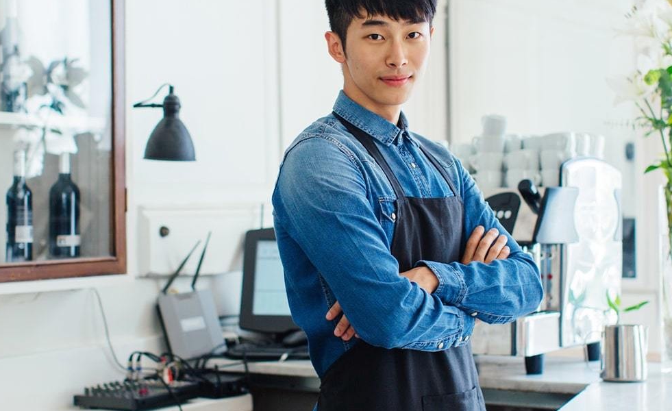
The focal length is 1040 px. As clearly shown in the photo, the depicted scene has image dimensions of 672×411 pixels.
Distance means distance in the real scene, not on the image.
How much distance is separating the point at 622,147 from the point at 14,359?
2.29 meters

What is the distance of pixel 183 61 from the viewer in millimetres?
3311

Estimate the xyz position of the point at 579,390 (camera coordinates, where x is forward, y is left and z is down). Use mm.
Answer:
(2576, -603, 458)

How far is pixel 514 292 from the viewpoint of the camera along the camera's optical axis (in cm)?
198

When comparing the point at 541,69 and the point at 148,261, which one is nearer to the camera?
the point at 148,261

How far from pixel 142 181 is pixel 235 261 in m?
0.43

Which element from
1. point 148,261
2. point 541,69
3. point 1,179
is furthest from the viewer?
point 541,69

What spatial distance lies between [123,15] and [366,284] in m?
1.35

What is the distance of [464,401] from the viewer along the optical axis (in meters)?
1.91

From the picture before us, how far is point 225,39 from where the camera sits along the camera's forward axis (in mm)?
3444

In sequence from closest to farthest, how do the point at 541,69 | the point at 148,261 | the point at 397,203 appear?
1. the point at 397,203
2. the point at 148,261
3. the point at 541,69

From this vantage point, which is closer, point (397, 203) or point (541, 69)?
point (397, 203)

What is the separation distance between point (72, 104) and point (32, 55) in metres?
0.16

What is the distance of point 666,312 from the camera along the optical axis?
8.62 feet

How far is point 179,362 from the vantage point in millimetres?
3038

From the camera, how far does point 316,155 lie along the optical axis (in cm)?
184

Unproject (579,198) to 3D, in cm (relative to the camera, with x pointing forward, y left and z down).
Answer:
(283, -67, -2)

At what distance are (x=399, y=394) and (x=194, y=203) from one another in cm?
158

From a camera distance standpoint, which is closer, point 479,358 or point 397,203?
point 397,203

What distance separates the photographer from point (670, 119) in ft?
8.66

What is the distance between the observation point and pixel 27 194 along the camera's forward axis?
264 cm

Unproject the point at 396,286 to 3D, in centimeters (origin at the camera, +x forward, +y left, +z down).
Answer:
(175, -10, 14)

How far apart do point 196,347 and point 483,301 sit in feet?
4.60
